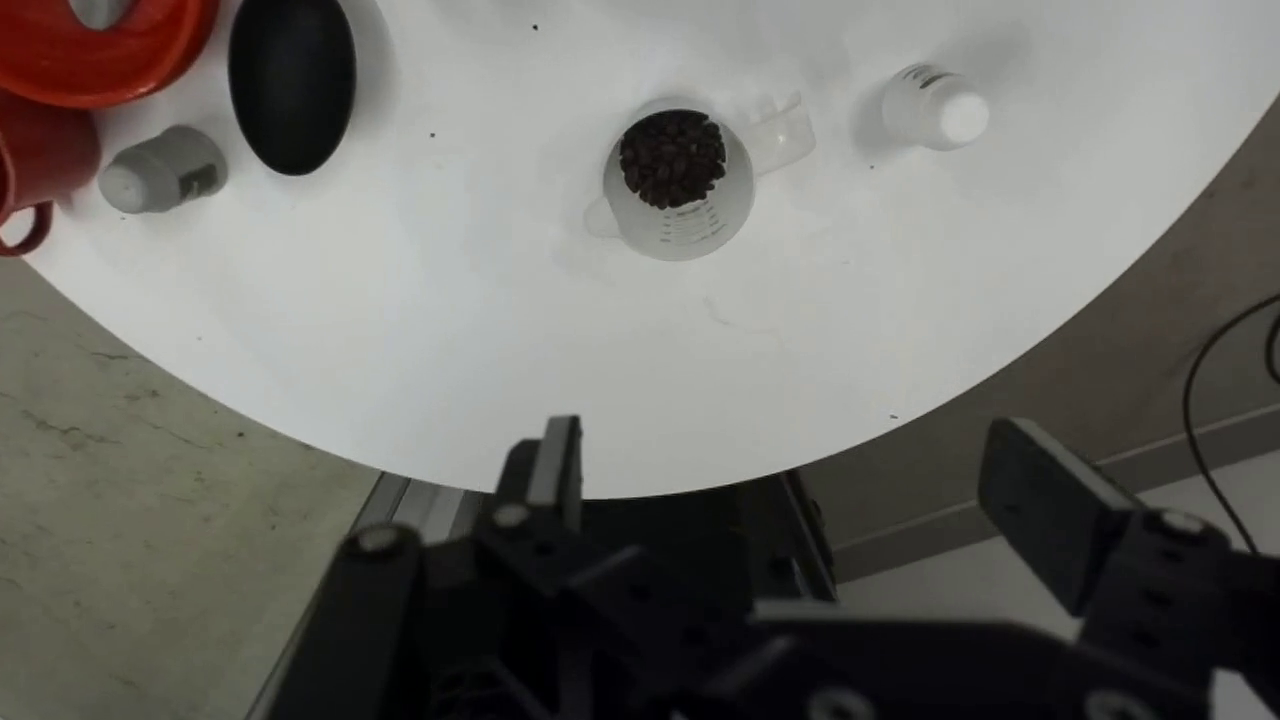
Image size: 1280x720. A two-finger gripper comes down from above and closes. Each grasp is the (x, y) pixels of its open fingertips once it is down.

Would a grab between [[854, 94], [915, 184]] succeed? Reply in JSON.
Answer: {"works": false, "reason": "misses"}

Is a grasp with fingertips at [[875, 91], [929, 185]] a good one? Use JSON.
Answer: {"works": false, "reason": "slips"}

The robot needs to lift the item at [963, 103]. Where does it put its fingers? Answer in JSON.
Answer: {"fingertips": [[910, 53], [959, 173]]}

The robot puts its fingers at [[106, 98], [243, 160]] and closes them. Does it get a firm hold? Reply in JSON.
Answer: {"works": false, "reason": "misses"}

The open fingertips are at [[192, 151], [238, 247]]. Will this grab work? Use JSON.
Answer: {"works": false, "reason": "slips"}

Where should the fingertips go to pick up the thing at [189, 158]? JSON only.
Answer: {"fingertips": [[138, 123], [191, 220]]}

